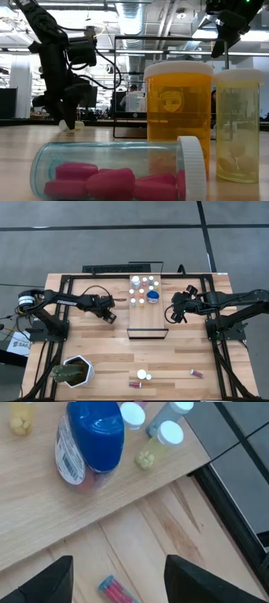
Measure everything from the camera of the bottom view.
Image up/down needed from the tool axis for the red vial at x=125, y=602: down
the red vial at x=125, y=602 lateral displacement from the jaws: right: 0.8 inches
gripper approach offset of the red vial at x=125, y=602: 5.9 inches
